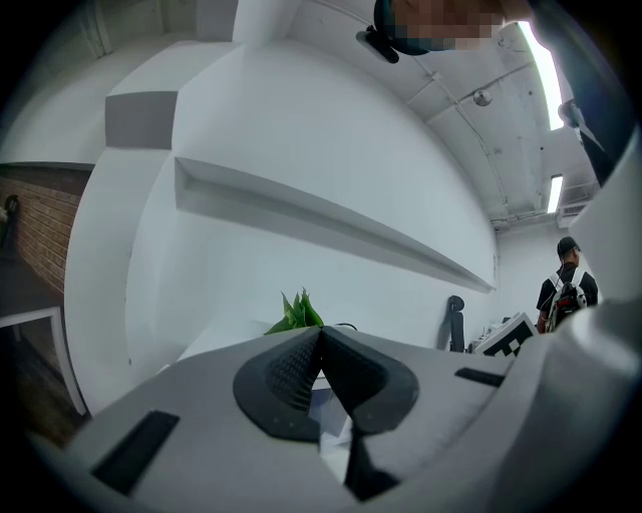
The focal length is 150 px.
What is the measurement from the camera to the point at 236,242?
0.58 meters

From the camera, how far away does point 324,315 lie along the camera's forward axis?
2.302 feet

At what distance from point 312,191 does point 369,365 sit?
57.6 centimetres

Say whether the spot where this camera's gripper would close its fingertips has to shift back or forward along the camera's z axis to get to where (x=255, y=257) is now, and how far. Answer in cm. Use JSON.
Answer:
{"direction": "forward", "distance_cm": 49.5}

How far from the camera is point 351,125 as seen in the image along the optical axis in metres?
0.69

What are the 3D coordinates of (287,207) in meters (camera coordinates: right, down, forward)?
(-0.157, -0.217, 0.676)

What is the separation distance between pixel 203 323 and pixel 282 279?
0.38 meters

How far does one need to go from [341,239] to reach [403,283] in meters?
0.56

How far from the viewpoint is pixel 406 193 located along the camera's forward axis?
810 millimetres

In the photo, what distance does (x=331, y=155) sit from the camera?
1.994ft

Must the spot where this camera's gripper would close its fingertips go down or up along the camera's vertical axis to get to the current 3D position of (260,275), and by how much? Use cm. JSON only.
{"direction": "down", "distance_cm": 3.3}

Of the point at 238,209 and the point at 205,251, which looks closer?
the point at 205,251

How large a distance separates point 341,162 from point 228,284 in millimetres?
718

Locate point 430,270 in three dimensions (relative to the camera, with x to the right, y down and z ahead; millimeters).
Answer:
(920, 131, 1109)

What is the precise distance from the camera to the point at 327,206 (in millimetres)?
635

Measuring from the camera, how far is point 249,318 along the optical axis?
0.57 metres

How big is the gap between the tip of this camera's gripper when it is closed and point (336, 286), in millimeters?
645

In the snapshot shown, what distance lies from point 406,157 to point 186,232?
4.484ft

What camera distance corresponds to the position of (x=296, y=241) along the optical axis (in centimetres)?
68.2

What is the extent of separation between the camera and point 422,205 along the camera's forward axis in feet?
2.88

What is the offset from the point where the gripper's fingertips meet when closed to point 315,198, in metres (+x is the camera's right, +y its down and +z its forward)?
(-0.031, -0.278, 0.478)

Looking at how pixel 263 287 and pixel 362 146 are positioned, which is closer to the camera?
pixel 263 287

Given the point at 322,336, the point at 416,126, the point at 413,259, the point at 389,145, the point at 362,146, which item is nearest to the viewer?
the point at 322,336

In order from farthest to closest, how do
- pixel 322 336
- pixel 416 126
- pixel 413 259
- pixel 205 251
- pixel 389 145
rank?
pixel 416 126 > pixel 413 259 > pixel 389 145 > pixel 205 251 > pixel 322 336

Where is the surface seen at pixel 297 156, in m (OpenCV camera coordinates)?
(-0.095, -0.392, 0.541)

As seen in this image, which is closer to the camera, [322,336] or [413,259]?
[322,336]

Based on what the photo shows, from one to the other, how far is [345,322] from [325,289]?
0.707 ft
